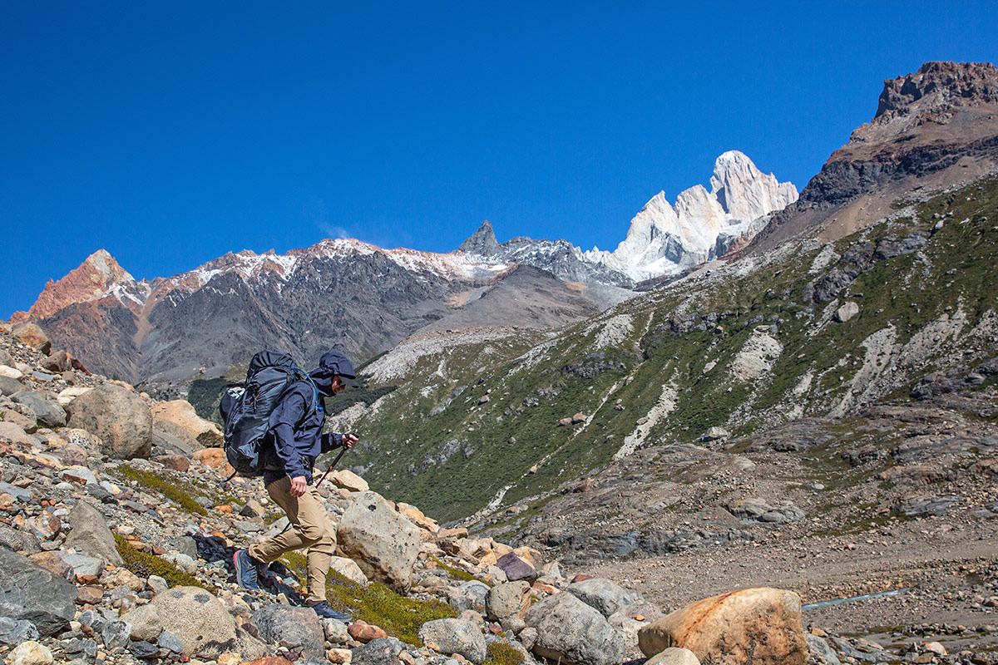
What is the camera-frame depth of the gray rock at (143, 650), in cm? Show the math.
Edge pixels: (127, 648), (159, 652)
Actual size parallel to the image plane ≈ 39.2 cm
Size in pixels = √((159 − 127)² + (652 − 648)²) = 32 px
Focal length ≈ 620 px
Depth = focal length × actual size / size in pixels = 620 × 39.2 / 32 = 759.5 cm
